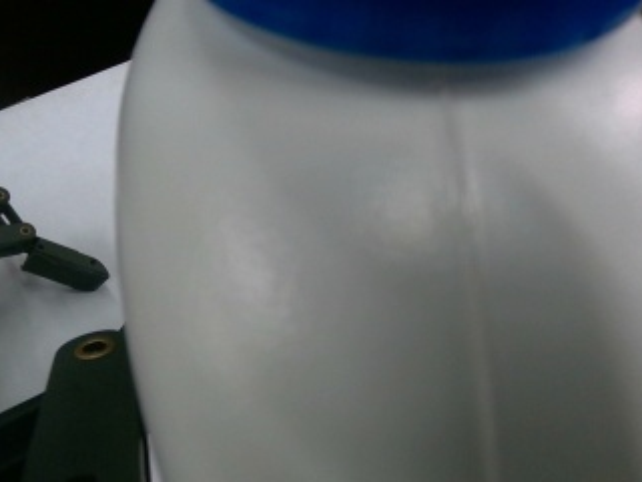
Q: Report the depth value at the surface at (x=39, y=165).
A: 29.9 centimeters
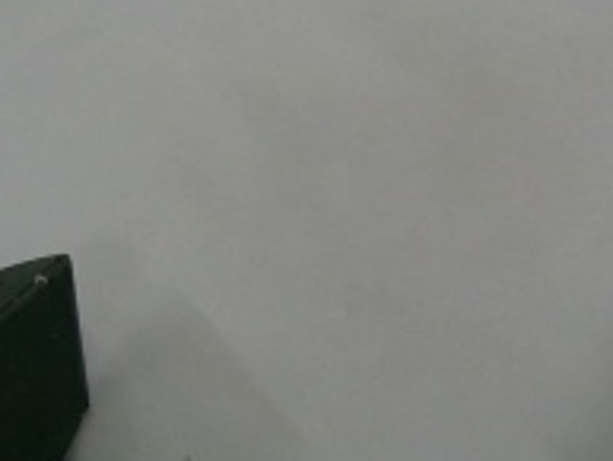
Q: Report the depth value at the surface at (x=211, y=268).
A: 10.8 centimeters
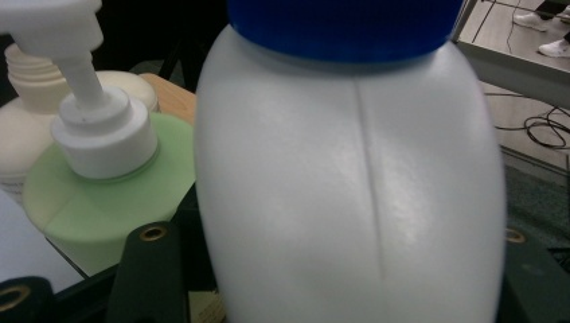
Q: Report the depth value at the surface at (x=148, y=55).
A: 153.9 centimeters
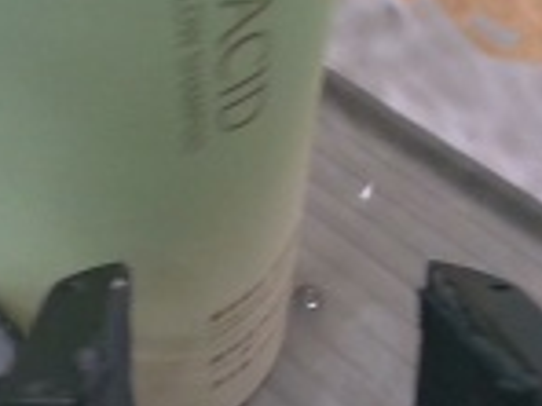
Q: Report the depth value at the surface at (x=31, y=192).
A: 11.0 centimeters
